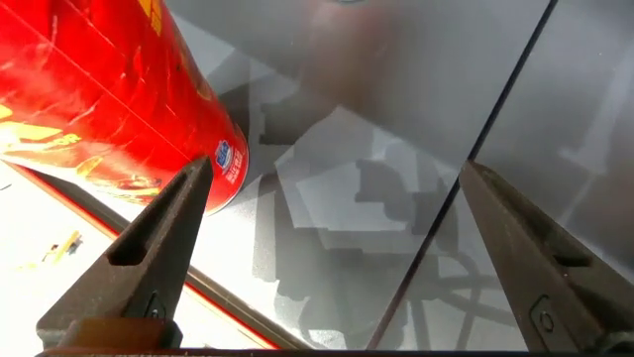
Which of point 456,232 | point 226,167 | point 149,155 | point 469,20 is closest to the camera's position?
point 149,155

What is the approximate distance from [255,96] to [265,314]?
0.453ft

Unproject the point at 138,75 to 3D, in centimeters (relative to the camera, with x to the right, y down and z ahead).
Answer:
(-4.7, -2.7, 8.5)

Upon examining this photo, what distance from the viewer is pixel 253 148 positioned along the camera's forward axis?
21.0 centimetres

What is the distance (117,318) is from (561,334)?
9.3 centimetres

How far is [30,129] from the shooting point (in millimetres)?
76

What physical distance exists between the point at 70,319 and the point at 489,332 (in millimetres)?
195

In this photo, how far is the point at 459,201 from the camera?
0.20 meters

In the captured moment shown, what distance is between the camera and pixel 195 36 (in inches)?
9.30

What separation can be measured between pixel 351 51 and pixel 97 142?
0.18 metres

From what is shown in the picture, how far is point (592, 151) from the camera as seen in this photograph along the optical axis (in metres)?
0.21

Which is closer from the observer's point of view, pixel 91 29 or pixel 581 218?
pixel 91 29

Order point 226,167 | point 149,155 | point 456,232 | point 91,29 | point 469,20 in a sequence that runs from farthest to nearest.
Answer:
point 469,20 → point 456,232 → point 226,167 → point 149,155 → point 91,29

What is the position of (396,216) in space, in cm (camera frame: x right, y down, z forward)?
(4.9, 2.4, 19.8)

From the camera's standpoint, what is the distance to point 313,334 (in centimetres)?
17.8

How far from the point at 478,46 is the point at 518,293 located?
0.643ft

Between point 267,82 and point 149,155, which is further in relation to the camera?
point 267,82

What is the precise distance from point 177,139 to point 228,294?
105 millimetres

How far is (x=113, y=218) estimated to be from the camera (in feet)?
0.64

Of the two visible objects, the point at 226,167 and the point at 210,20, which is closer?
the point at 226,167

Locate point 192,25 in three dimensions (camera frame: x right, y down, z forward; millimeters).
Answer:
(-91, -112, 239)

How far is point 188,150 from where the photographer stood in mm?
125

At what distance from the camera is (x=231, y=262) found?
189mm
